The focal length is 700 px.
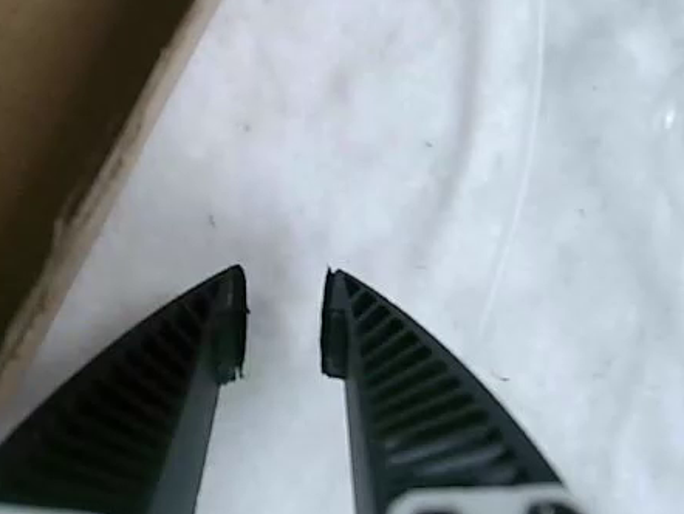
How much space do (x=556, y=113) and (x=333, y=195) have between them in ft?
0.201

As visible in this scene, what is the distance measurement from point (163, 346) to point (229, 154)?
6.0 cm

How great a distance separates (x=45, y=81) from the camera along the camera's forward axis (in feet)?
0.474

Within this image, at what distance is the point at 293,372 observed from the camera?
6.37 inches

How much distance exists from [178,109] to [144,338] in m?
0.063

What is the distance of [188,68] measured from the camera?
0.158m

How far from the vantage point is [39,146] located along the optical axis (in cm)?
14.5

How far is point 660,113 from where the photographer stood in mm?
184

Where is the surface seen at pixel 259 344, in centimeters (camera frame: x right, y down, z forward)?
(-1.9, 2.0, 16.0)

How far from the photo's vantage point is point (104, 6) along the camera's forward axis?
146mm

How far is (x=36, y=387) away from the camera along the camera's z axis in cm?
15.1

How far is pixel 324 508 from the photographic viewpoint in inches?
6.45

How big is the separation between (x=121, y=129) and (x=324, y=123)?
47mm

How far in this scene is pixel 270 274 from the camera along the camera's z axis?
16.0 centimetres

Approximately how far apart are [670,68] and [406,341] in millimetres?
118

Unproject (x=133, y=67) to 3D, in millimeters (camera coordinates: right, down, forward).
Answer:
(-46, -42, 149)

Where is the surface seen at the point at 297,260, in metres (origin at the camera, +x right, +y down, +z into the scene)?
(-0.010, 0.001, 0.162)

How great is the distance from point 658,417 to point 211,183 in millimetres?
130
